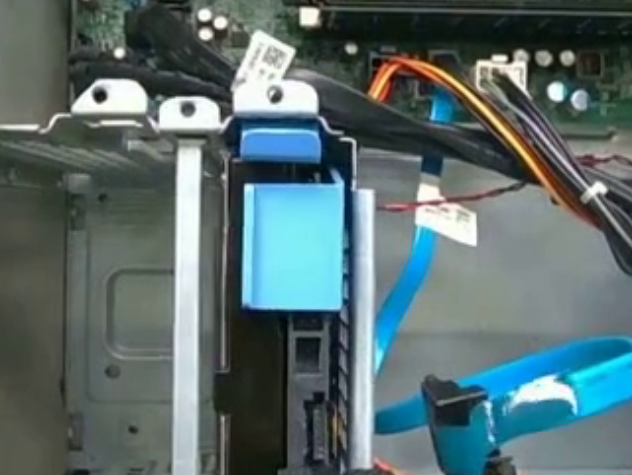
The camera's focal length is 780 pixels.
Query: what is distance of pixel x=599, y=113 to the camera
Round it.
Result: 31 cm
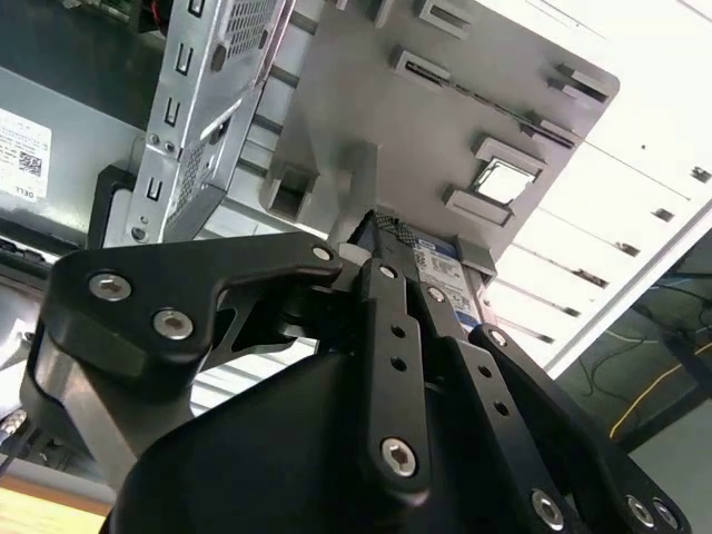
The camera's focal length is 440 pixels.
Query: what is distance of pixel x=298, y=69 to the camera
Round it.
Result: 33 cm
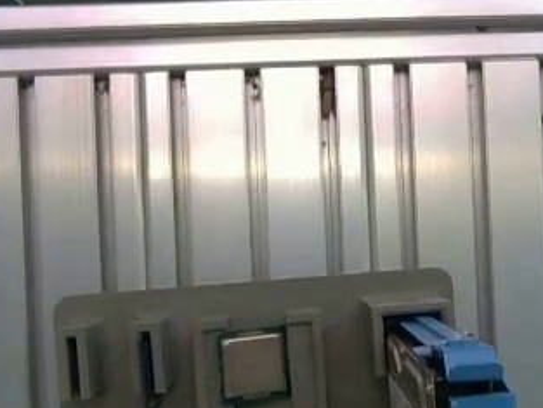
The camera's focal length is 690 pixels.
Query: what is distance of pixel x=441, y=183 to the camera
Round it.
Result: 37 cm
